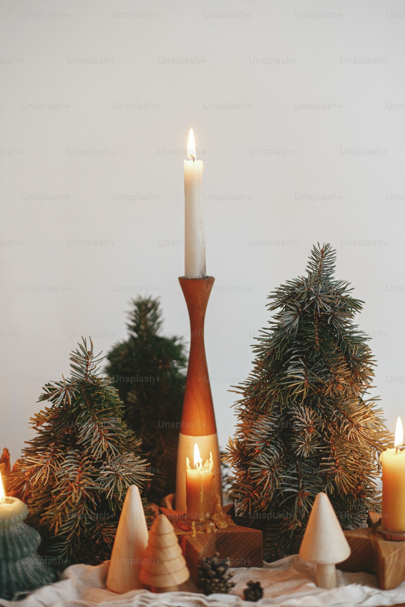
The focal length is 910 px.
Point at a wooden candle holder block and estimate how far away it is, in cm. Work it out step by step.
Location: (225, 546)
Opposite edges: (183, 551), (262, 544)
Size in the image = √((262 - 183)² + (551 - 544)²) = 79 px
Actual size ≈ 8.2 cm
Distance = focal length · actual size / size in the image = 910 · 8.2 / 79 = 94.5 cm
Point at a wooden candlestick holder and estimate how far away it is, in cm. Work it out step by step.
Location: (197, 393)
Opposite edges: (184, 511), (197, 278)
Size in the image = √((197 - 184)² + (511 - 278)²) = 233 px
Actual size ≈ 25.9 cm
Distance = focal length · actual size / size in the image = 910 · 25.9 / 233 = 101.2 cm
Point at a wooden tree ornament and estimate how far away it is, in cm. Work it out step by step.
Location: (128, 546)
Opposite edges: (121, 593), (135, 485)
Size in the image = √((135 - 121)² + (593 - 485)²) = 109 px
Actual size ≈ 10.6 cm
Distance = focal length · actual size / size in the image = 910 · 10.6 / 109 = 88.5 cm
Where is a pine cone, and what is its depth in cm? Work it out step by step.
Location: (215, 575)
Opposite edges: (210, 558), (218, 592)
Size in the image = √((218 - 210)² + (592 - 558)²) = 35 px
Actual size ≈ 3.4 cm
Distance = focal length · actual size / size in the image = 910 · 3.4 / 35 = 88.4 cm
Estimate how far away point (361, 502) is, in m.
0.970
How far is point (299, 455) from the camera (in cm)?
94.1
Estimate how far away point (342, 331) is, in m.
0.972
